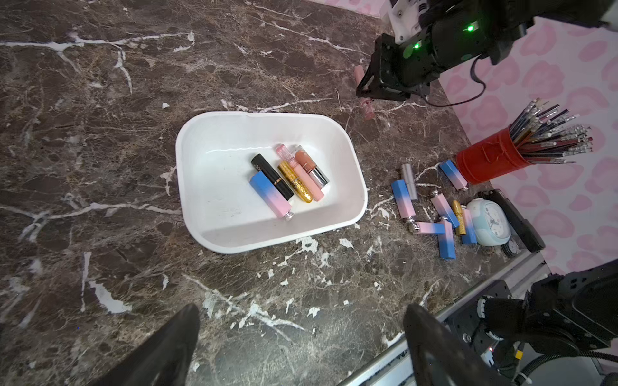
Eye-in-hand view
Q1. What lateral offset separates the lipsticks at (x=291, y=179) from the gripper's fingertips? (Unit: centimeters)
A1. 1.7 to the left

Q2. What's the remaining forward stroke to the lipsticks at (x=291, y=179)? (Unit: centimeters)
A2. 24.7

